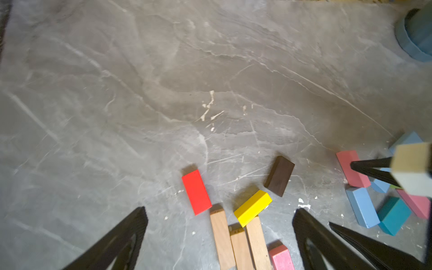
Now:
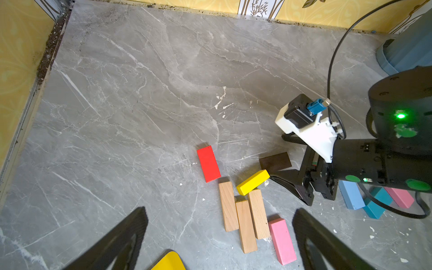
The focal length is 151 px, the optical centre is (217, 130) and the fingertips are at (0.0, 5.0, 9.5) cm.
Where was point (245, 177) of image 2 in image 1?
[241, 201]
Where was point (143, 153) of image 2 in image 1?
[118, 186]
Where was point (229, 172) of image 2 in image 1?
[221, 198]
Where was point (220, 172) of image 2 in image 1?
[211, 199]
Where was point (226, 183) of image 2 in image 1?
[218, 213]
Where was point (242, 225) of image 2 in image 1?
[239, 261]
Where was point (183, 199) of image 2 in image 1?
[169, 235]
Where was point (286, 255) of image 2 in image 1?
out of view
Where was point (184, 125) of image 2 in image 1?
[165, 145]
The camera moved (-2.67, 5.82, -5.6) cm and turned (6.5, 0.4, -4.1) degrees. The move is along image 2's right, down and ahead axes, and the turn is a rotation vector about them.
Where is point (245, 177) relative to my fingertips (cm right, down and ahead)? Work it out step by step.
Same point in image 1: (241, 201)
Lens distortion: small
With the camera's turn undone = (241, 201) rotated by (-6.5, -0.4, 4.1) degrees = (235, 225)
Shift in y = 225 - 177 = 48 px
Pixels from centre = 225 - 130 = 95 px
Depth = (focal length × move down - pixels from centre × move ahead) / shift = (151 × 5.82 - 95 × (-5.6)) / 48 = (878.82 - (-532)) / 48 = 1410.82 / 48 = 29.4 cm
Right of the camera ≈ 5.5 cm
Down from the camera ≈ 8.5 cm
Offset = (right, down, depth) - fingertips = (5.5, 8.5, 29.4) - (0.0, 5.0, 9.5) = (5.5, 3.5, 19.9) cm
Between the fingers? no
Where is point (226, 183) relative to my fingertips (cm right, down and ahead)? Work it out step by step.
Same point in image 1: (218, 213)
Lens distortion: small
With the camera's turn undone = (218, 213) rotated by (-6.5, -0.4, 4.1) degrees = (210, 237)
Shift in y = 237 - 183 = 54 px
Pixels from centre = 237 - 130 = 107 px
Depth = (focal length × move down - pixels from centre × move ahead) / shift = (151 × 5.82 - 107 × (-5.6)) / 54 = (878.82 - (-599.2)) / 54 = 1478.02 / 54 = 27.4 cm
Right of the camera ≈ 1.6 cm
Down from the camera ≈ 8.9 cm
Offset = (right, down, depth) - fingertips = (1.6, 8.9, 27.4) - (0.0, 5.0, 9.5) = (1.6, 3.9, 17.9) cm
Between the fingers? no
